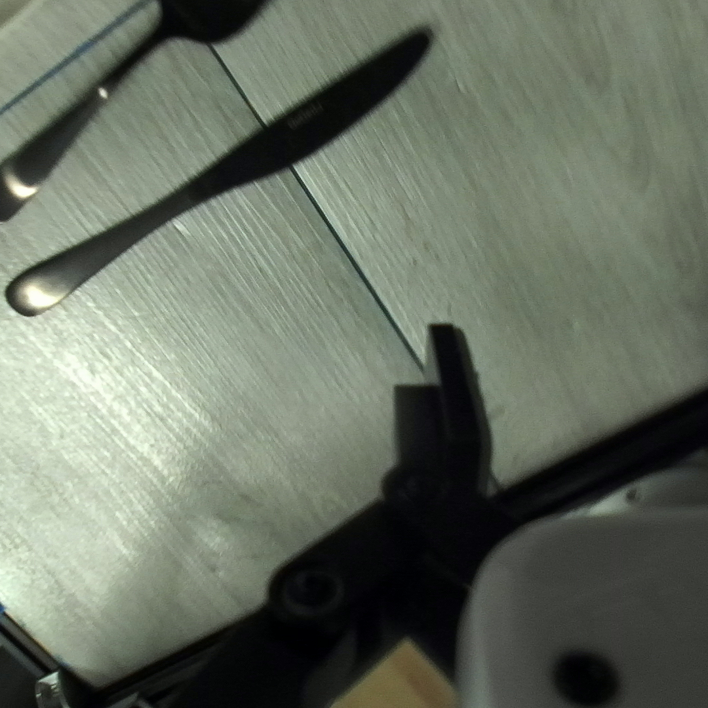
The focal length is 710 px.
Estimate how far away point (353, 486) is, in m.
0.409
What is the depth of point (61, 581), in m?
0.436
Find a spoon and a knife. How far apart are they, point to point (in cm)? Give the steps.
Spoon: pixel (6, 197), depth ≈ 33.6 cm
Knife: pixel (329, 111), depth ≈ 32.2 cm
Offset in the image plane ≈ 15.9 cm
Depth offset = 33.6 - 32.2 = 1.4 cm
Distance = √(offset in the image plane² + depth offset²) = √(15.9² + 1.4²) = 16.0 cm
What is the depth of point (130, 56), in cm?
30.9
